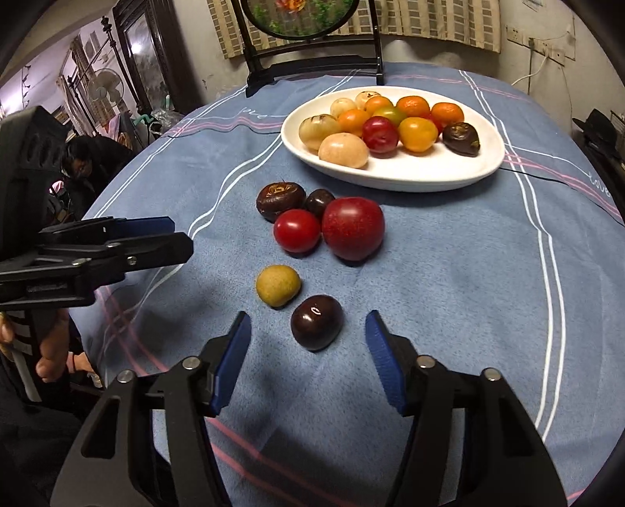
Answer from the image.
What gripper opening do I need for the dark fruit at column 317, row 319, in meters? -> 0.030
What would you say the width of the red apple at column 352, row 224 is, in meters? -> 0.039
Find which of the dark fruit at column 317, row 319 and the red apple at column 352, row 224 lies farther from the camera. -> red apple
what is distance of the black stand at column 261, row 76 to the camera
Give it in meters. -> 0.525
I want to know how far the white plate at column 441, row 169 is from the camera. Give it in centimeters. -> 19.6
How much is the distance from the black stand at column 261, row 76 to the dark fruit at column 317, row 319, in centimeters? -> 68.3
